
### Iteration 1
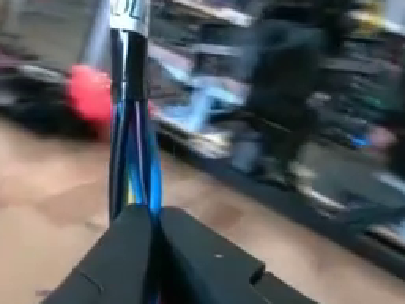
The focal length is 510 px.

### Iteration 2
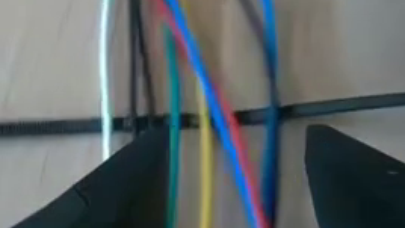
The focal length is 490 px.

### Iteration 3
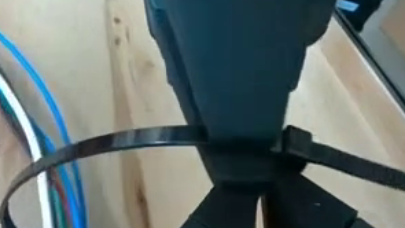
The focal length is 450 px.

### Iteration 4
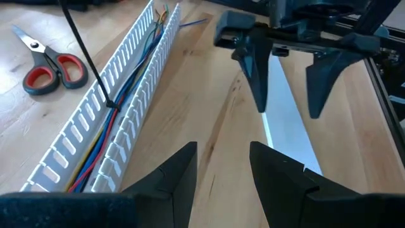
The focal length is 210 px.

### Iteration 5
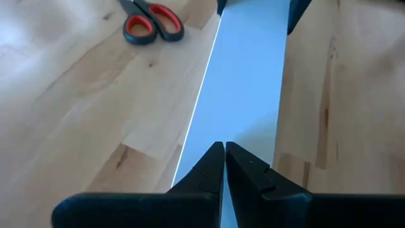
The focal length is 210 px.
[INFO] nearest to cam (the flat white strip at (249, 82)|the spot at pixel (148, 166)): the flat white strip at (249, 82)
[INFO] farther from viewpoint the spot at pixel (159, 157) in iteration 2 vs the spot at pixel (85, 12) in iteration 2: the spot at pixel (85, 12) in iteration 2
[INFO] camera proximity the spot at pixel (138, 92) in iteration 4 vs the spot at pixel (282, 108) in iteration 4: the spot at pixel (138, 92) in iteration 4
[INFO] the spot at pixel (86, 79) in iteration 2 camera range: 16.2 centimetres
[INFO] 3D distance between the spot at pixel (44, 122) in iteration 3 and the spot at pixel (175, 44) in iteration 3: 13.6 centimetres
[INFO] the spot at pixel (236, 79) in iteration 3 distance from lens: 8.2 centimetres
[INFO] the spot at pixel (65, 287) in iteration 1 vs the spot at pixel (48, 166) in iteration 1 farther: the spot at pixel (48, 166) in iteration 1
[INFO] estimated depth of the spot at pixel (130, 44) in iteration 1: 11.1 centimetres
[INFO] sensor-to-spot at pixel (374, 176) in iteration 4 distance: 23.8 centimetres
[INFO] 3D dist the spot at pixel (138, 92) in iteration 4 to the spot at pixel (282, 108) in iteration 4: 19.5 centimetres
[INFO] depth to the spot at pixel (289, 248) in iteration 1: 60.3 centimetres
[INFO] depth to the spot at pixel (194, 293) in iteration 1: 7.7 centimetres
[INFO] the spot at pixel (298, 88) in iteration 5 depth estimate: 23.7 centimetres
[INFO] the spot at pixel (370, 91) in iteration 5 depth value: 25.3 centimetres
